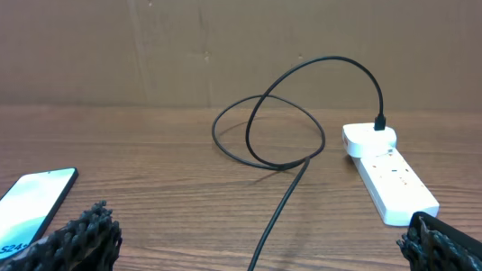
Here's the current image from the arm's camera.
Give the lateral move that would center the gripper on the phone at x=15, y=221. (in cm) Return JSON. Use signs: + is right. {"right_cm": -29.3}
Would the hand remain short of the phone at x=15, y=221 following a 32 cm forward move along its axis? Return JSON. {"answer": false}
